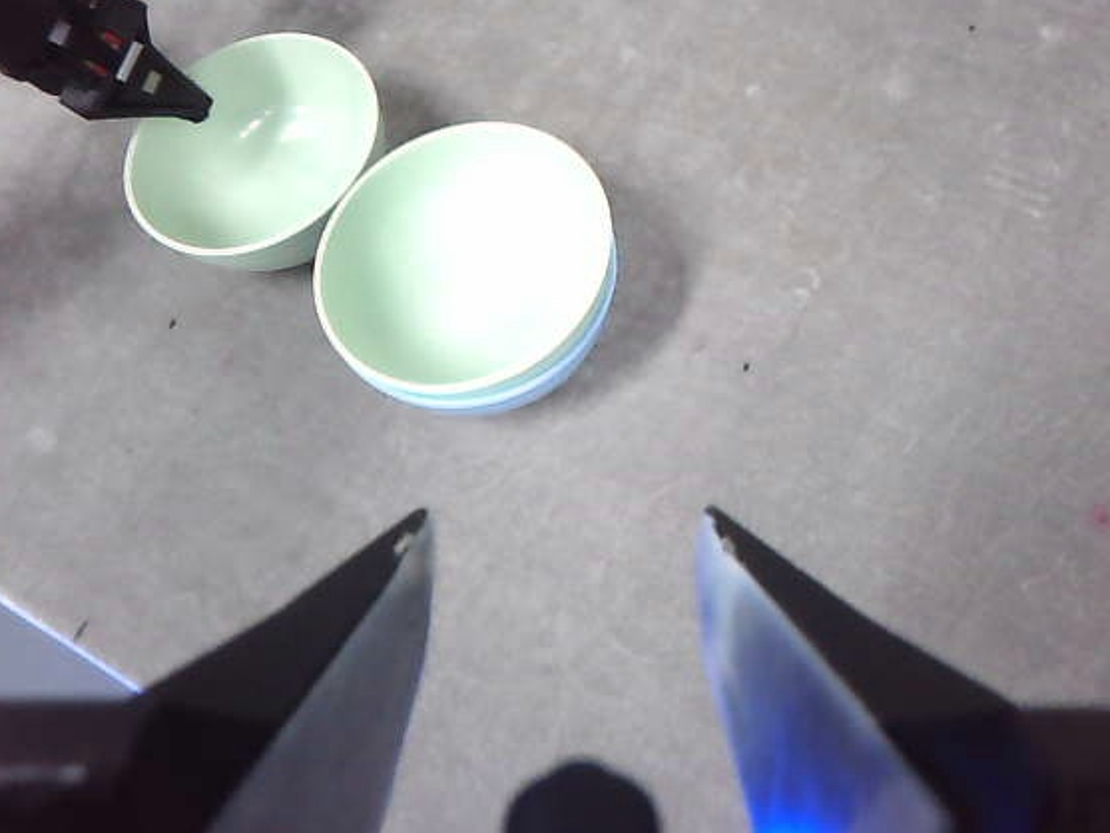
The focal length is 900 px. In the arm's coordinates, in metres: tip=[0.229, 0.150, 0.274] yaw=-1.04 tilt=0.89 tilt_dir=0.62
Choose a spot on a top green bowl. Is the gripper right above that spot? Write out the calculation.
Top green bowl: pixel (236, 190)
Going straight down, the gripper lands at: (627, 742)
Offset right in the image ≈ -0.209 m
Offset up in the image ≈ 0.279 m
Image right, in the arm's axes = (cos(yaw), sin(yaw)) = (cos(-1.04), sin(-1.04)) = (0.506, -0.862)
Image up, in the arm's axes = (-sin(yaw), cos(yaw)) = (0.862, 0.506)
Move = offset right × image right + offset up × image up = -0.209 × (0.506, -0.862) + 0.279 × (0.862, 0.506) = (0.135, 0.321) m
New position = tip + move = (0.229, 0.150) + (0.135, 0.321) = (0.364, 0.471) m
Distance to move = √(0.135² + 0.321²) = 0.348 m
Lined up (within 0.02 m)? 0.348 ≥ 0.02, so no
